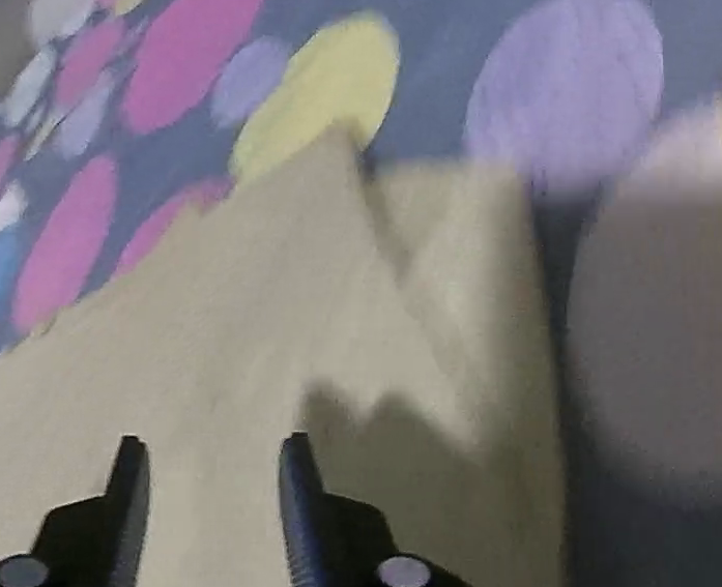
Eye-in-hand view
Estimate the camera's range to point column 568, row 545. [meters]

around 0.134 meters

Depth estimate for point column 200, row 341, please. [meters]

around 0.250 meters

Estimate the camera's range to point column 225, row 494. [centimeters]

around 20.4 centimeters

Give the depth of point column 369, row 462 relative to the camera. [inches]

around 6.7 inches

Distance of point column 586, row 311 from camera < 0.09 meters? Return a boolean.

false

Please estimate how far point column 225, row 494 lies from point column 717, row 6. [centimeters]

around 22.2 centimeters

